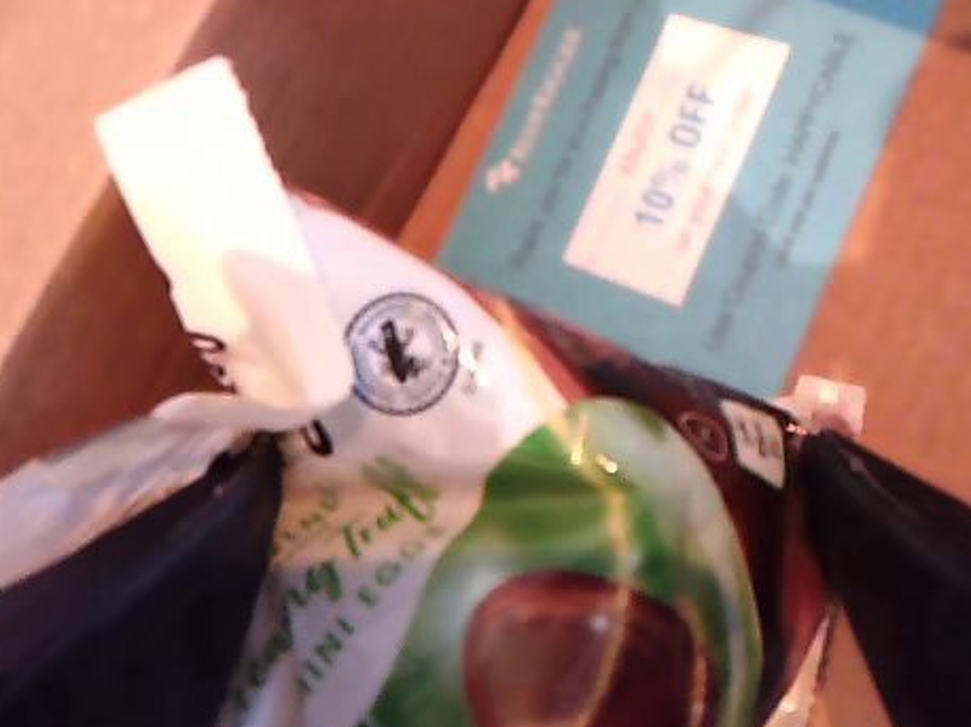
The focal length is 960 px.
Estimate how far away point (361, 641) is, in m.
0.104
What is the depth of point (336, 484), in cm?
10.7
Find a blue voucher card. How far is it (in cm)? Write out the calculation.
Pixel: (707, 164)
Edge pixels: (527, 61), (860, 200)
Size in the image = sqrt((860 - 527)^2 + (200 - 61)^2) = 361 px
Real size: about 6.2 cm
Distance from the camera = focal length * real size / size in the image = 960 * 6.2 / 361 = 16.5 cm
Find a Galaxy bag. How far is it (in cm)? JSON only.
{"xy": [450, 590], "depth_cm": 10.3}
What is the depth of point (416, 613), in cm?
10.3
